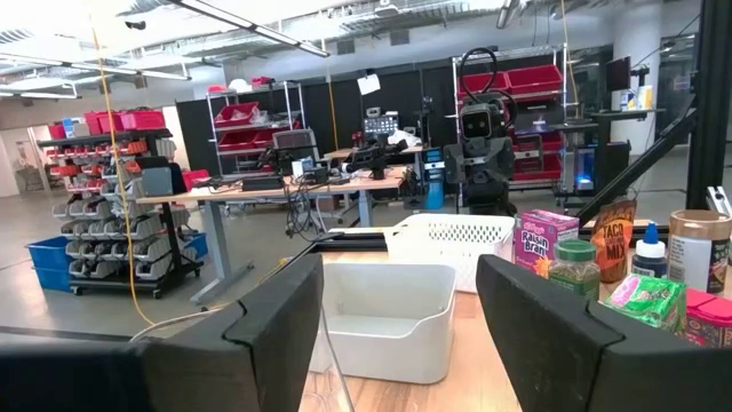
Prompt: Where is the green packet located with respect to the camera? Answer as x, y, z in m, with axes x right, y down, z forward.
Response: (0.208, 0.066, 0.272)

